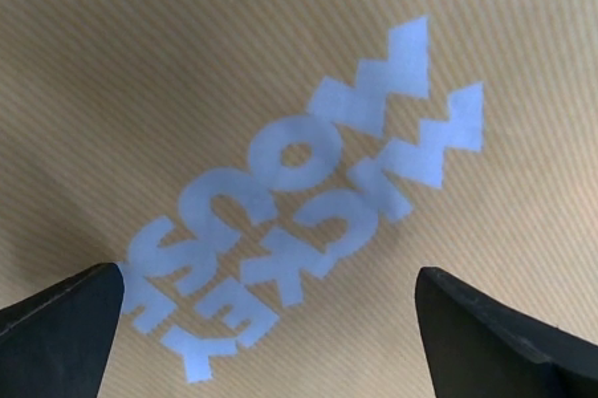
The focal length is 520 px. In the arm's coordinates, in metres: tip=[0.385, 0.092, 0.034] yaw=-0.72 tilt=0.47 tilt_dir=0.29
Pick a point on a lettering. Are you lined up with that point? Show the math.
Lettering: pixel (309, 206)
Going straight down, the gripper lands at: (261, 256)
Offset right in the image: about 0.015 m
Offset up in the image: about 0.016 m
Image right, in the arm's axes = (cos(yaw), sin(yaw)) = (cos(-0.72), sin(-0.72)) = (0.752, -0.659)
Image up, in the arm's axes = (-sin(yaw), cos(yaw)) = (0.659, 0.752)
Move = offset right * image right + offset up * image up = 0.015 * (0.752, -0.659) + 0.016 * (0.659, 0.752) = (0.022, 0.002) m
Goal = tip + move = (0.385, 0.092) + (0.022, 0.002) = (0.407, 0.094) m
Distance to move = sqrt(0.022^2 + 0.002^2) = 0.022 m
Lined up (within 0.02 m)? 0.022 >= 0.02, so no
